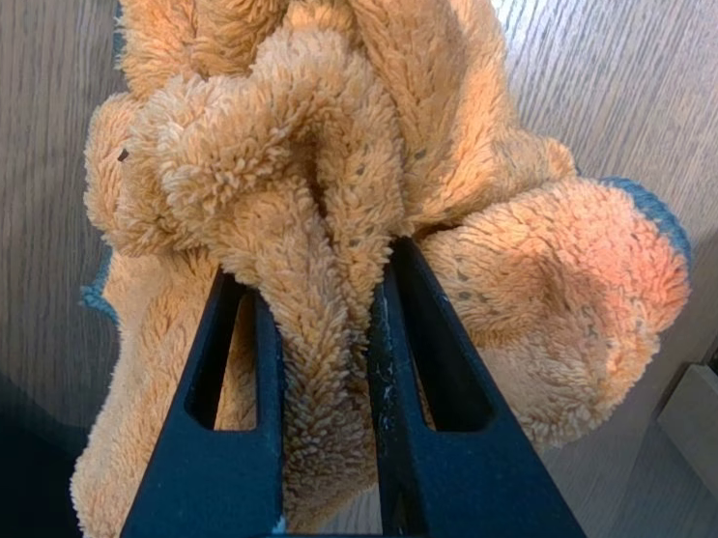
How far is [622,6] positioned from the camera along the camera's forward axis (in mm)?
353

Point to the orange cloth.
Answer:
(324, 131)

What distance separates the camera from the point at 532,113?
0.373 metres

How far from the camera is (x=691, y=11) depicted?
358 millimetres

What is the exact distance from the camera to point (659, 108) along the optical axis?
378 mm

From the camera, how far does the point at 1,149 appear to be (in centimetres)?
36.5

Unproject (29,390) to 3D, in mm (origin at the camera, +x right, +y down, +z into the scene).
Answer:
(-249, 92, 440)

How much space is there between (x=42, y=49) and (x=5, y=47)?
23 millimetres

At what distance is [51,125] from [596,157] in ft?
1.081

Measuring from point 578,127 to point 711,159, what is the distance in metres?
0.082

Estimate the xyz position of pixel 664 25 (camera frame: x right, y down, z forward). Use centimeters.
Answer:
(16.3, -13.2, 35.9)

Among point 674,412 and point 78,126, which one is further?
point 674,412

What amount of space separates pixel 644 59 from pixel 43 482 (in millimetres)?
462

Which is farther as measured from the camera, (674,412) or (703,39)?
(674,412)

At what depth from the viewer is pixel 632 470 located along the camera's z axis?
1.608 ft

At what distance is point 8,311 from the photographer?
0.412 meters

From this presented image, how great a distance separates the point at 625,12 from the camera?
1.164ft
